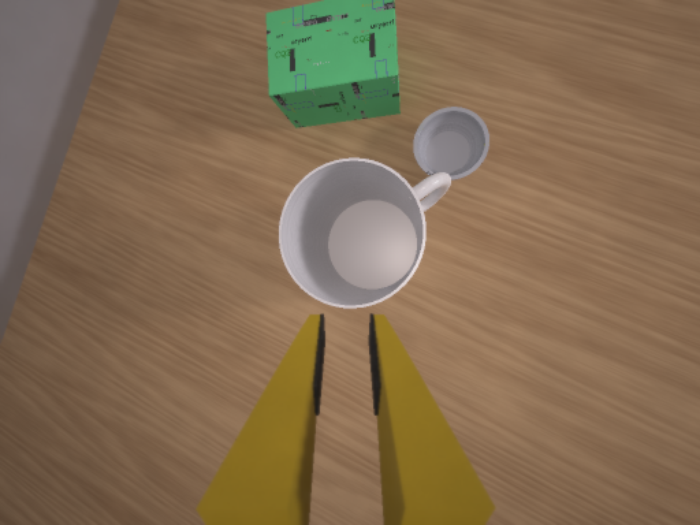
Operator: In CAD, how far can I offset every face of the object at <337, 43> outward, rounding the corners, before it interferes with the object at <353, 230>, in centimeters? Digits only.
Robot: 8.5
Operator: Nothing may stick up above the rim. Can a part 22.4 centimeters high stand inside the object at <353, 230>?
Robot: No
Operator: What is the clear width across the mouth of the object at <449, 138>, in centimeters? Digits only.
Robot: 6.0
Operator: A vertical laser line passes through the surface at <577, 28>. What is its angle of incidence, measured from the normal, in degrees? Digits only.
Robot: 0
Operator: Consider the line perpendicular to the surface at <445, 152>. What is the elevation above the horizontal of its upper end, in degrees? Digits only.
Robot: 90
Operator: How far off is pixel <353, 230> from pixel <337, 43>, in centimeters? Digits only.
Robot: 16.4
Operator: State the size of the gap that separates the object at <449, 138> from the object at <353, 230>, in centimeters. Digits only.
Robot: 1.8
